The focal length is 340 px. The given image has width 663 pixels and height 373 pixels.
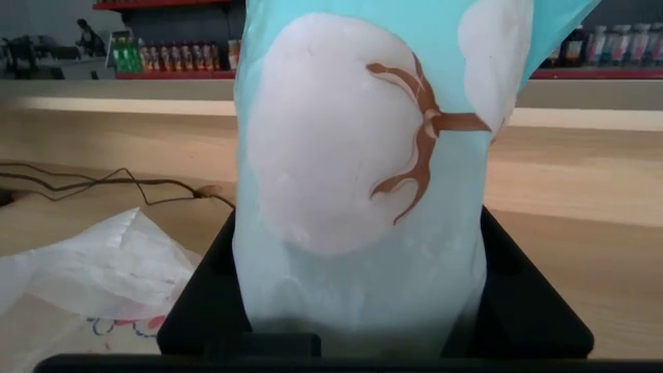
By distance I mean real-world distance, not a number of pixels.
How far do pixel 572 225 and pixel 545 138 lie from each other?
12.8 cm

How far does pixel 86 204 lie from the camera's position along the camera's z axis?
0.549 m

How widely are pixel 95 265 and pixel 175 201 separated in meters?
0.217

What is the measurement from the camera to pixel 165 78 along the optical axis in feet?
6.465

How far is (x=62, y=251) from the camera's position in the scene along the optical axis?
1.101 feet

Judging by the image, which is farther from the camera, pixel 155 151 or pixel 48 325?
pixel 155 151

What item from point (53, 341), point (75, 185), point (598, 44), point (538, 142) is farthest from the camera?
point (598, 44)

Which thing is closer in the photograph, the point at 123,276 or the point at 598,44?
the point at 123,276

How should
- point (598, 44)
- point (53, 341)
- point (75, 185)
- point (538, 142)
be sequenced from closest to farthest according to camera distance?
point (53, 341) → point (538, 142) → point (75, 185) → point (598, 44)

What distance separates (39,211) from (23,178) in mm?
205

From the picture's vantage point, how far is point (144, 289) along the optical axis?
32.5cm

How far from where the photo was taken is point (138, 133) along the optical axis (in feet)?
2.034

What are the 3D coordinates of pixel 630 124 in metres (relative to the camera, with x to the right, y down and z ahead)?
(0.289, -0.062, 0.331)

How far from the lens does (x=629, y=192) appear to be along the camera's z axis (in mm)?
430

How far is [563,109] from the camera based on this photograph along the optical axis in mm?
333

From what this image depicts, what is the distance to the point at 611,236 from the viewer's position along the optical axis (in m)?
0.430

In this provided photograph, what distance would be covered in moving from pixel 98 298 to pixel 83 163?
498 millimetres

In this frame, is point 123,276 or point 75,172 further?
point 75,172

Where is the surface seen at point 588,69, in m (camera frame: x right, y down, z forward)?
(1.105, -0.510, 1.466)

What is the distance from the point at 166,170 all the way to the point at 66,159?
266 millimetres

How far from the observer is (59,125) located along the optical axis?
2.231 feet

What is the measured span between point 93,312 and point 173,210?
0.210 metres

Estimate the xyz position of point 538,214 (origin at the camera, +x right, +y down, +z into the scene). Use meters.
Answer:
(0.290, 0.038, 0.481)
